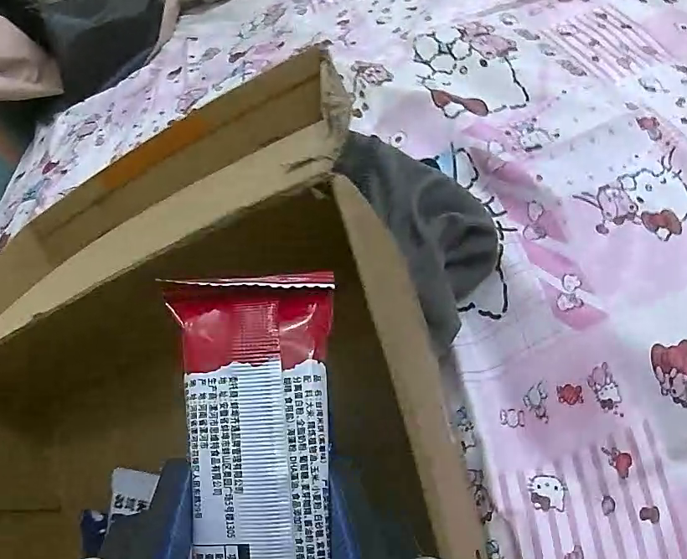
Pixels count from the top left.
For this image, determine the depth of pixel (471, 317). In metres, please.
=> About 0.284 m from the camera.
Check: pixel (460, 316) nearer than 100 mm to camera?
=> no
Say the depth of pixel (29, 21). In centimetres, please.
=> That's 81.7 cm.
